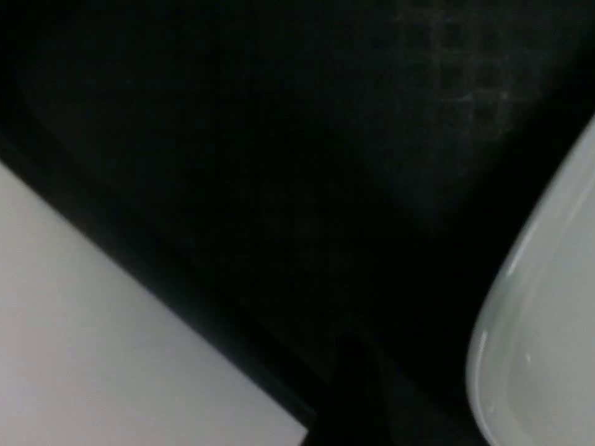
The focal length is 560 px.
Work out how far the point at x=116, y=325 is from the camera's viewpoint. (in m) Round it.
Around 0.19 meters.
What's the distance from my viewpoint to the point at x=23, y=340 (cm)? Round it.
Around 19 centimeters.
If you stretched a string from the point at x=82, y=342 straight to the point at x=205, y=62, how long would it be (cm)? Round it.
Around 10 centimeters.
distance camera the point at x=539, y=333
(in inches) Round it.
Around 7 inches.
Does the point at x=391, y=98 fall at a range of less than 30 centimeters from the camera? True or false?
True.
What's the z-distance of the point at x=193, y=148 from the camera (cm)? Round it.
Around 17 centimeters.
